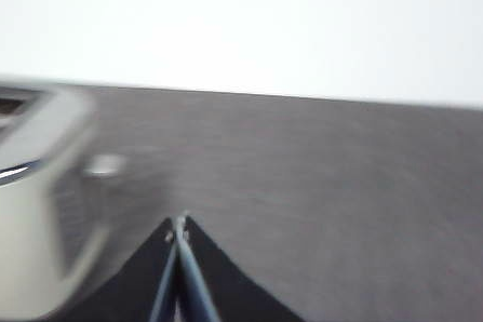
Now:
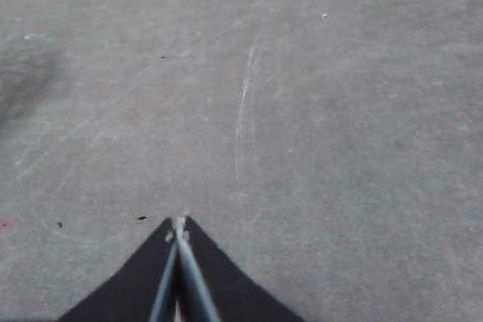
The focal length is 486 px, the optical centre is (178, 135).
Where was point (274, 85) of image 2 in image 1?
[353, 263]
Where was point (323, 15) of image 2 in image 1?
[410, 178]
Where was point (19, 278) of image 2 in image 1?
out of view
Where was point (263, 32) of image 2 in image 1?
[350, 189]
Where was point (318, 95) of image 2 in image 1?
[390, 285]
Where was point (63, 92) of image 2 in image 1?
hidden
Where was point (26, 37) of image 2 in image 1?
[144, 148]
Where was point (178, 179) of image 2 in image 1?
out of view
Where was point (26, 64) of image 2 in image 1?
[141, 184]
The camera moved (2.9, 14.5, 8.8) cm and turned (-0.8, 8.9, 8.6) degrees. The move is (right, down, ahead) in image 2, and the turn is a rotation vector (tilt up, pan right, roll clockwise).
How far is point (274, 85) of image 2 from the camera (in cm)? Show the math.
Same point in image 1: (353, 263)
Lens distortion: small
Without the rotation = (353, 263) rotated by (0.8, -8.9, -8.6) degrees = (287, 230)
Parallax in y = 230 - 85 = 145 px
Pixels from centre = 230 - 135 = 95 px
Depth = (focal length * move down - pixels from centre * move ahead) / parallax = (486 * 14.5 - 95 * 8.8) / 145 = (7047 - 836) / 145 = 6211 / 145 = 42.8 cm
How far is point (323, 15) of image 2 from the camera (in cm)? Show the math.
Same point in image 1: (410, 178)
Lens distortion: small
Without the rotation = (410, 178) rotated by (0.8, -8.9, -8.6) degrees = (326, 141)
Parallax in y = 141 - 15 = 126 px
Pixels from centre = 141 - 135 = 6 px
Depth = (focal length * move down - pixels from centre * move ahead) / parallax = (486 * 14.5 - 6 * 8.8) / 126 = (7047 - 52.8) / 126 = 6994.2 / 126 = 55.5 cm
